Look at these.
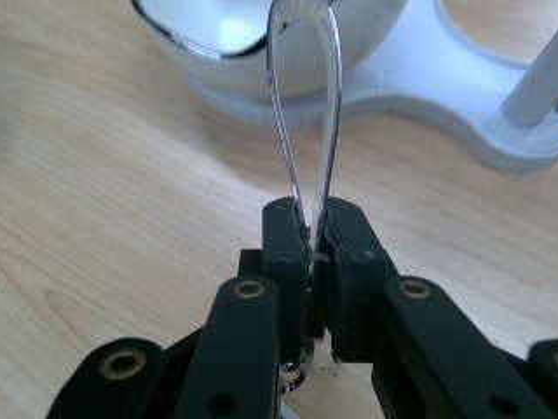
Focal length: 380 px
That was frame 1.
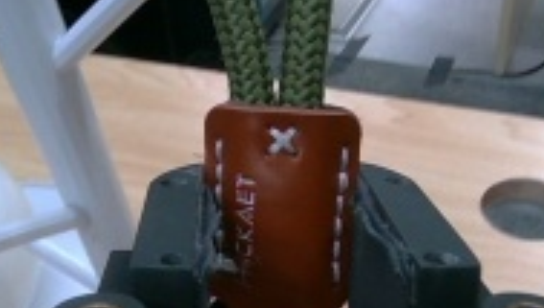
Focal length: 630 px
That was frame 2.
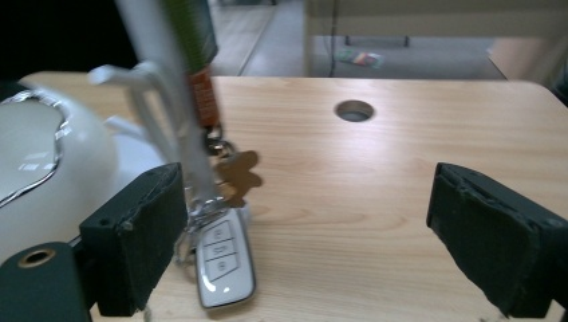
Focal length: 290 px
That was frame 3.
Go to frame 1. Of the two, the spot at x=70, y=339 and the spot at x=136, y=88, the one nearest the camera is the spot at x=70, y=339.
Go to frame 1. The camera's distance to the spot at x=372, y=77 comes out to 206 millimeters.
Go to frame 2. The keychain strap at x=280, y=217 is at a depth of 90 millimeters.
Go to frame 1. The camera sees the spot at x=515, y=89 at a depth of 181 millimeters.
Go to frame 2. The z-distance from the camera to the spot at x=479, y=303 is 74 millimeters.
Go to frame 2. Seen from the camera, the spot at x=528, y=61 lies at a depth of 1590 millimeters.
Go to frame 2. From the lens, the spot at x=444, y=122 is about 430 millimeters away.
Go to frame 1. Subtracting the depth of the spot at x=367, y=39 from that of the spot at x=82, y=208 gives 54 millimeters.
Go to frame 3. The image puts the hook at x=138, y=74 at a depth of 130 millimeters.
